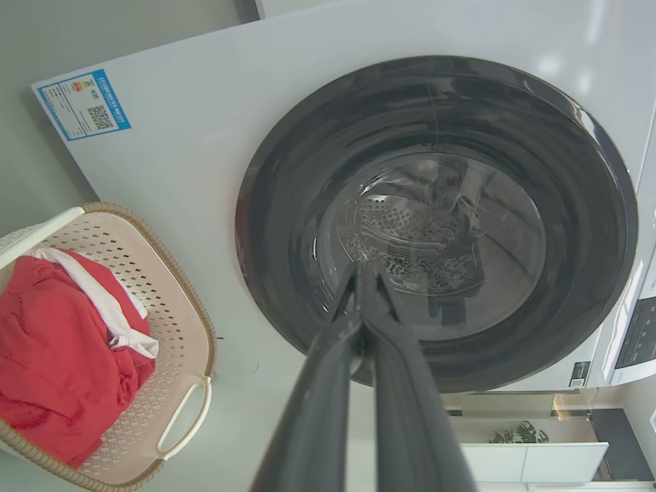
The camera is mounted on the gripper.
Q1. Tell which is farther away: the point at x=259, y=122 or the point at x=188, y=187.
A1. point at x=188, y=187

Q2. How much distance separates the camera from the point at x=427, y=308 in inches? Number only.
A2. 20.8

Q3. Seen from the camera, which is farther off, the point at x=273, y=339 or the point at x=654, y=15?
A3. point at x=273, y=339

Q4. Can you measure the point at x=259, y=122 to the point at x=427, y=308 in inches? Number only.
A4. 14.3

